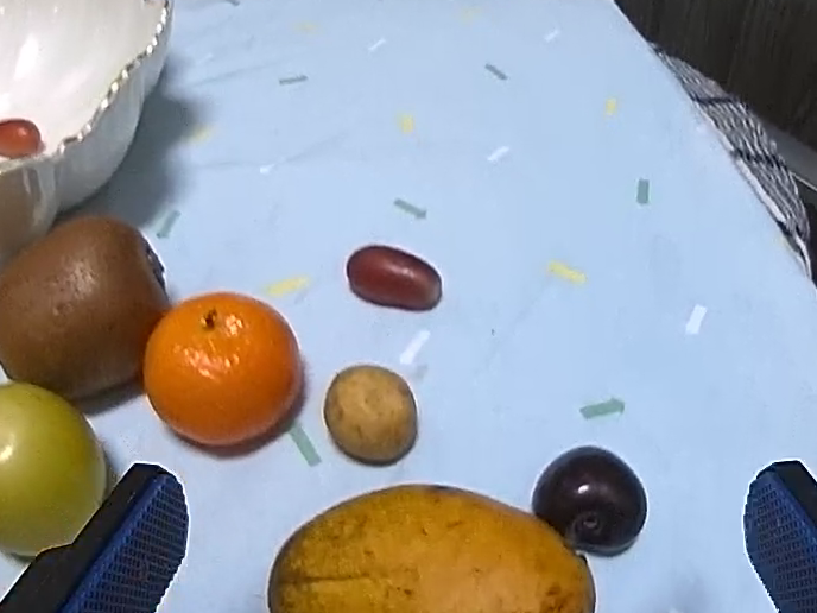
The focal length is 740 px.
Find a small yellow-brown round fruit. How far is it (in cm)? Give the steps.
Pixel: (371, 416)
Opposite edges: (370, 365), (370, 462)
Apparent span = 462 - 365 = 97 px
Physical span ≈ 2.7 cm
Depth = focal length · physical span / apparent span = 740 · 2.7 / 97 = 20.6 cm
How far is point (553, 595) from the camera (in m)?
0.14
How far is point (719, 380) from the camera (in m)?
0.23
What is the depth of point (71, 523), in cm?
16.7
